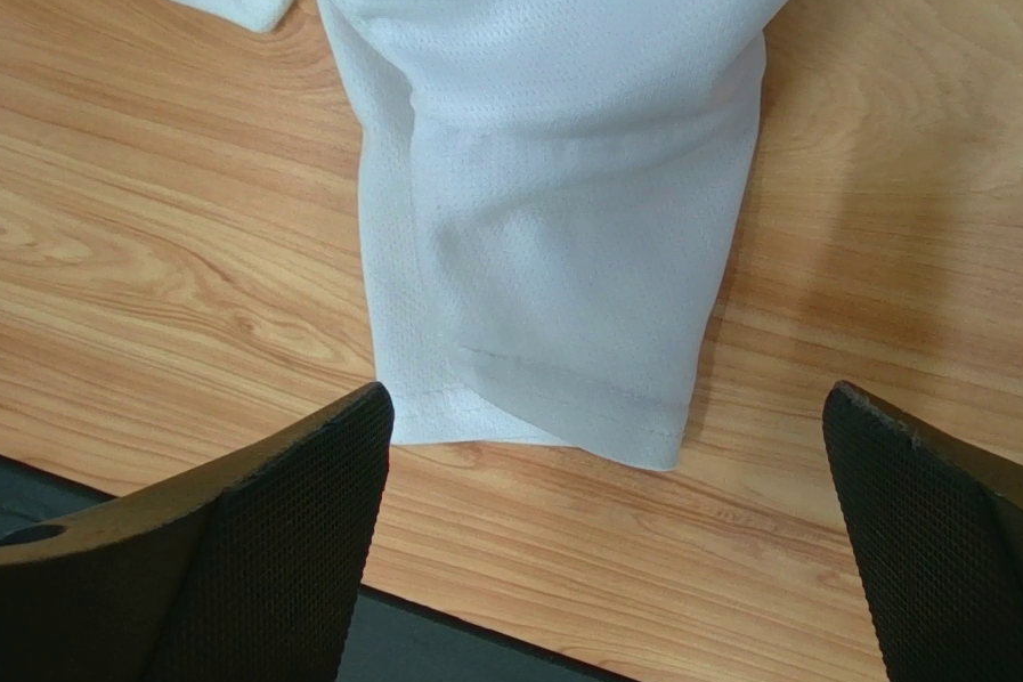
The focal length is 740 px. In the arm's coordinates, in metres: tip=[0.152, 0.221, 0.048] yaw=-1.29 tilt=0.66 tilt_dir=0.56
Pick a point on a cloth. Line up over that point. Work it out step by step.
Cloth: at (546, 25)
Going straight down, the gripper lands at: (632, 365)
Gap right in the picture ~ -0.008 m
Gap up in the picture ~ 0.070 m
Picture right, in the arm's axes = (cos(yaw), sin(yaw)) = (cos(-1.29), sin(-1.29)) = (0.277, -0.961)
Picture up, in the arm's axes = (-sin(yaw), cos(yaw)) = (0.961, 0.277)
Move = gap right * picture right + gap up * picture up = -0.008 * (0.277, -0.961) + 0.070 * (0.961, 0.277) = (0.065, 0.027) m
Target = tip + move = (0.152, 0.221) + (0.065, 0.027) = (0.217, 0.248) m
Length of the move = sqrt(0.065**2 + 0.027**2) = 0.070 m
Lined up before moving (within 0.02 m)? 0.070 >= 0.02, so no
